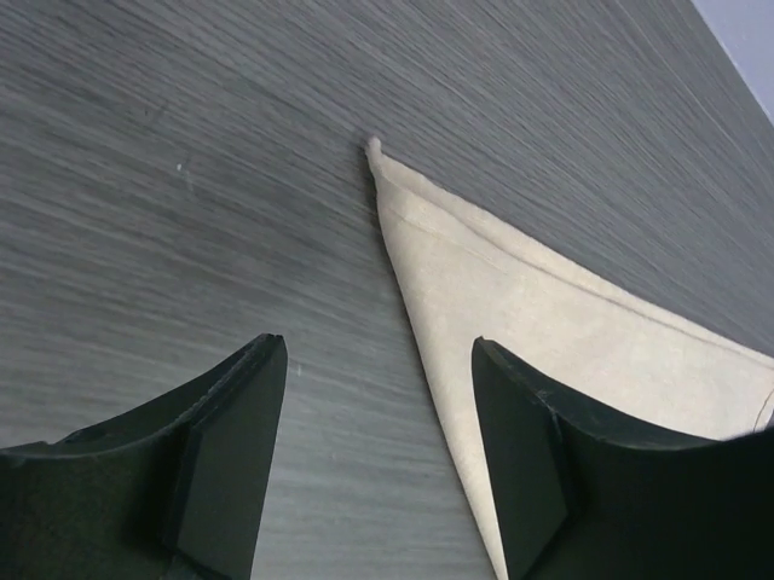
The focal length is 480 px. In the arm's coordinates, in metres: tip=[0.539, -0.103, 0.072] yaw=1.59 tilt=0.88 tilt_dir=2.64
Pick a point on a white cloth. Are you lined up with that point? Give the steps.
White cloth: pixel (477, 278)
Where the gripper would land if it went straight down: (312, 322)
Gap right in the image ≈ 0.079 m
Gap up in the image ≈ 0.013 m
Image right, in the arm's axes = (cos(yaw), sin(yaw)) = (cos(1.59), sin(1.59)) = (-0.019, 1.000)
Image up, in the arm's axes = (-sin(yaw), cos(yaw)) = (-1.000, -0.019)
Move = gap right × image right + gap up × image up = 0.079 × (-0.019, 1.000) + 0.013 × (-1.000, -0.019) = (-0.015, 0.079) m
Target = tip + move = (0.539, -0.103) + (-0.015, 0.079) = (0.524, -0.024) m
Distance to move = √((-0.015)² + 0.079²) = 0.080 m
Lined up (within 0.02 m)? 0.080 ≥ 0.02, so no
